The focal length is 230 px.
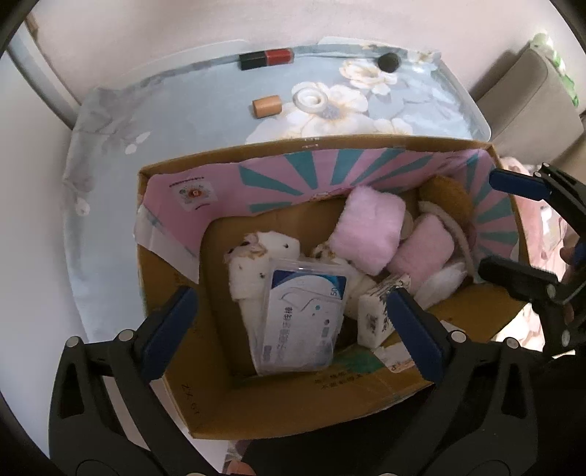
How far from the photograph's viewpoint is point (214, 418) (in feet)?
0.372

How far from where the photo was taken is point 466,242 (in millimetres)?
198

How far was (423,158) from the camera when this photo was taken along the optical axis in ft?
0.537

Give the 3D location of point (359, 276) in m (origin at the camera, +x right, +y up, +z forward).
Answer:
(0.057, -0.036, 0.187)

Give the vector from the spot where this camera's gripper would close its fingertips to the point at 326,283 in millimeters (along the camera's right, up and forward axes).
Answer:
(25, -1, 32)

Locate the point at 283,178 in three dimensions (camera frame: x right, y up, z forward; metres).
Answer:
(-0.007, 0.042, 0.162)

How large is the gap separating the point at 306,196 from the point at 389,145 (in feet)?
0.285

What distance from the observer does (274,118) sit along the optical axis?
250 mm

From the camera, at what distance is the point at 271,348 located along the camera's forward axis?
0.157 metres

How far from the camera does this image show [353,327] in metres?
0.201

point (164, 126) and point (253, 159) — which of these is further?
point (164, 126)

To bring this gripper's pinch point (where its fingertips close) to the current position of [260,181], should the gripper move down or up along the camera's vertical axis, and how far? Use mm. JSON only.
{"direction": "up", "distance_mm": 74}

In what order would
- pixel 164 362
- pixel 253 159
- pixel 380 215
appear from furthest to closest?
pixel 380 215, pixel 253 159, pixel 164 362

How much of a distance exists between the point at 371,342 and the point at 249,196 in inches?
6.21

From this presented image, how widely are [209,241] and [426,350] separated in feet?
0.652

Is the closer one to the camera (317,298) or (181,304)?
(181,304)

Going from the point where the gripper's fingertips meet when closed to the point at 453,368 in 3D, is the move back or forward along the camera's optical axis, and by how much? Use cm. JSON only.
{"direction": "back", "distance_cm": 8.2}

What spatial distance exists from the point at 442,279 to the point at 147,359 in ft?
0.781

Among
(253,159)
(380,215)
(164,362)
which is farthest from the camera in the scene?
(380,215)

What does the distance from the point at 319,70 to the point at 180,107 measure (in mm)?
208

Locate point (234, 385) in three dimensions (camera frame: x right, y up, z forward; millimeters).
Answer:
(-56, -144, 176)

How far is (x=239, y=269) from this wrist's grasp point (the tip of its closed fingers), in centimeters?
6.4

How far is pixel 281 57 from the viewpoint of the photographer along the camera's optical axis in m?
0.255

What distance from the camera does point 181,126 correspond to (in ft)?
0.765

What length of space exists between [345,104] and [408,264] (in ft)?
0.734

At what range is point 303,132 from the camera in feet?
0.820

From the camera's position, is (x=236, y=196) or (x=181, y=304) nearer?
(x=181, y=304)
